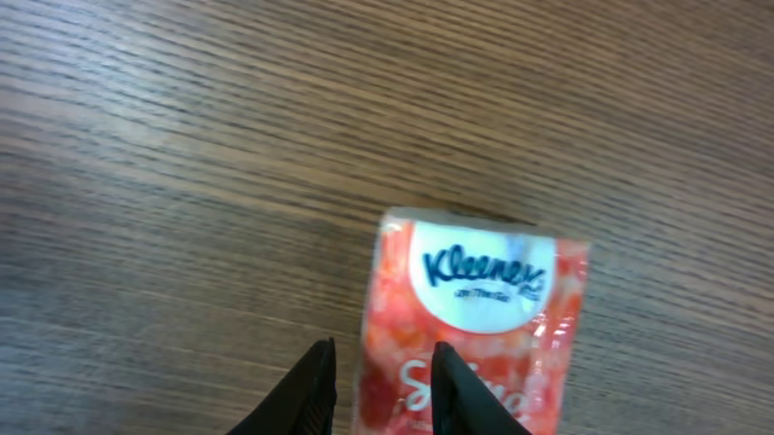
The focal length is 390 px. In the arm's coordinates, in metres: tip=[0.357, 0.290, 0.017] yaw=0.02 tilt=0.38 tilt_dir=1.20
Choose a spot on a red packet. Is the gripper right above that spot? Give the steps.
Red packet: pixel (477, 288)
Spot straight below the gripper: (370, 323)
Offset right in the image: about 0.022 m
Offset up in the image: about 0.018 m
Image right, in the arm's axes = (cos(yaw), sin(yaw)) = (cos(0.02), sin(0.02)) = (1.000, 0.020)
Image up, in the arm's axes = (-sin(yaw), cos(yaw)) = (-0.020, 1.000)
Move = offset right * image right + offset up * image up = 0.022 * (1.000, 0.020) + 0.018 * (-0.020, 1.000) = (0.022, 0.018) m
New position = tip + move = (0.357, 0.290) + (0.022, 0.018) = (0.379, 0.308) m
Length of the move = sqrt(0.022^2 + 0.018^2) = 0.028 m
Lined up (within 0.02 m)? 0.028 >= 0.02, so no
